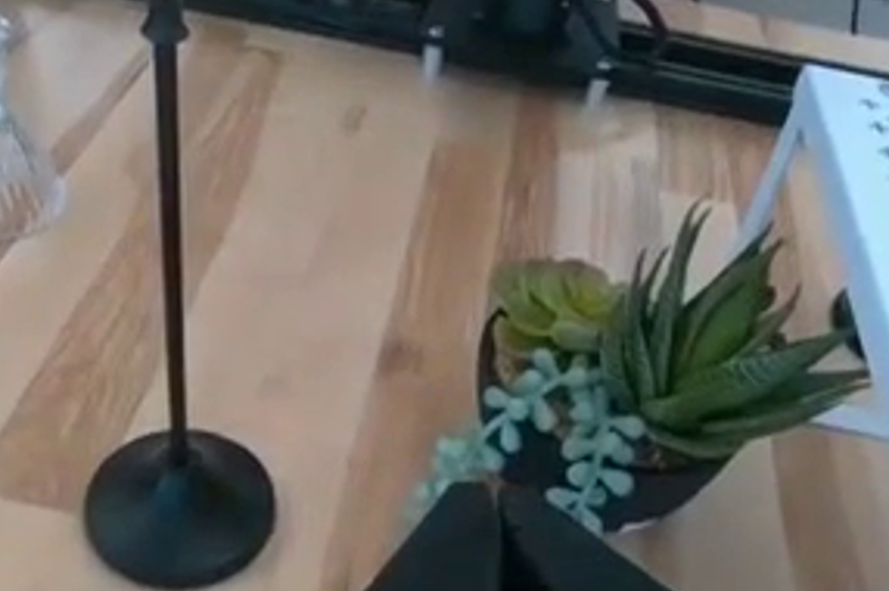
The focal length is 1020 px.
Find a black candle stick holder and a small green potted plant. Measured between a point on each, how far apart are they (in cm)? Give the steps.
Black candle stick holder: at (181, 493), depth ≈ 35.3 cm
Small green potted plant: at (635, 377), depth ≈ 33.0 cm
Offset in the image plane ≈ 15.8 cm
Depth offset = 35.3 - 33.0 = 2.3 cm
Total distance = √(offset in the image plane² + depth offset²) = √(15.8² + 2.3²) = 16.0 cm
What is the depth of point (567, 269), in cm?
38.2
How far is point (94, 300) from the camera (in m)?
0.441
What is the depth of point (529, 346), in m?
0.355
